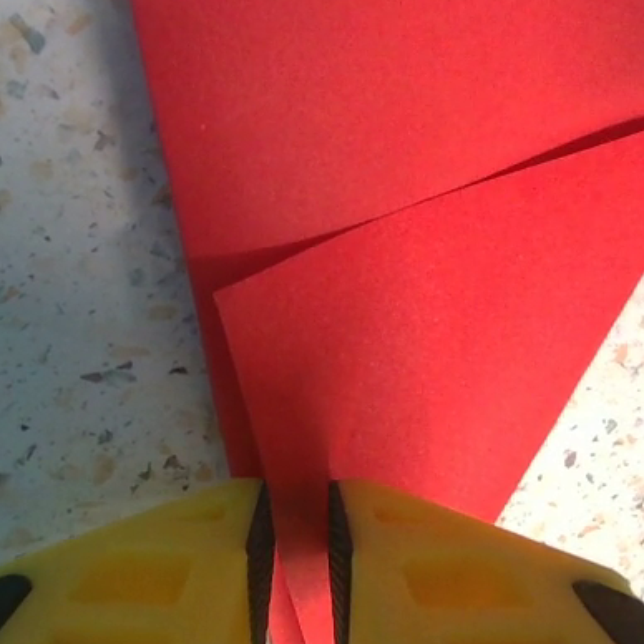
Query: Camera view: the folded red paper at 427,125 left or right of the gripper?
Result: right
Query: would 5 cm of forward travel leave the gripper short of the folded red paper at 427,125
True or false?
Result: false
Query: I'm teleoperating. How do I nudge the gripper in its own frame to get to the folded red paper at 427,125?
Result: right 1.8 cm, up 5.0 cm and forward 2.4 cm
